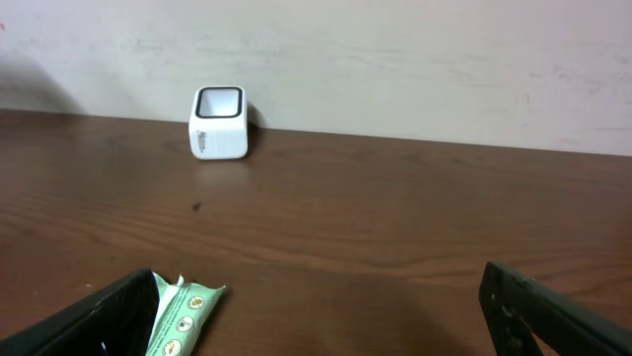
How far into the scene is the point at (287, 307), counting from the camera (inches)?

11.0 inches

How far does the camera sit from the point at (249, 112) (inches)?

24.1 inches

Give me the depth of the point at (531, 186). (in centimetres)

46.0 centimetres

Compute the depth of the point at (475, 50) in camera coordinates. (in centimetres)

50.4 centimetres

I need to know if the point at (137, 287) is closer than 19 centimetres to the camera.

Yes

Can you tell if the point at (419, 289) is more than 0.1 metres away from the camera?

Yes

